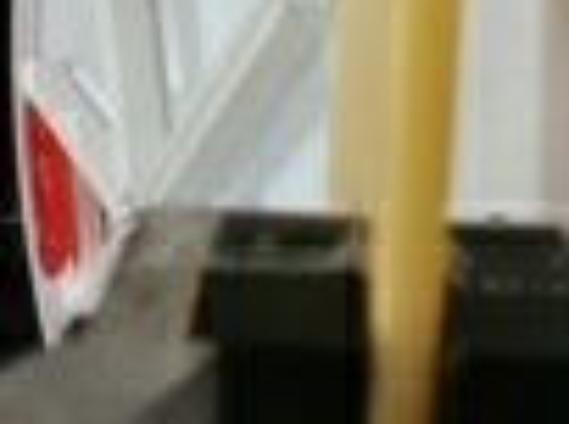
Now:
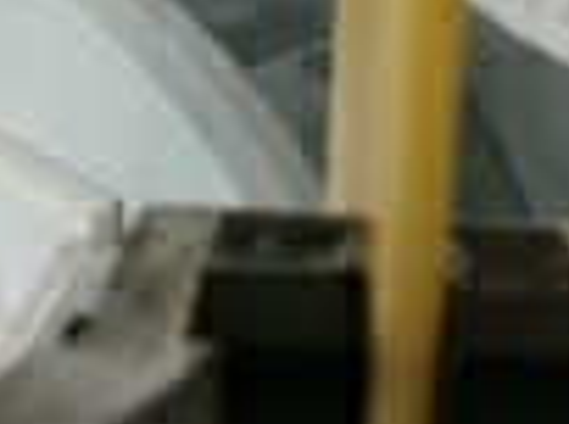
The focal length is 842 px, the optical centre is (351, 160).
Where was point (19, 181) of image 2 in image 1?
out of view
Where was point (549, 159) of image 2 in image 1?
out of view
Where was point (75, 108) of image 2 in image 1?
out of view
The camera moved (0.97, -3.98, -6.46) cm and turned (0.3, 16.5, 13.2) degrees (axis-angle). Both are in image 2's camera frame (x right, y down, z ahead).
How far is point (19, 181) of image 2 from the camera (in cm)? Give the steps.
Match in image 1: out of view, so can't triangulate
Depth: about 21.0 cm
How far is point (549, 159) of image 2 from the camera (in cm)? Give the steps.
Match in image 1: out of view, so can't triangulate
Depth: about 22.9 cm
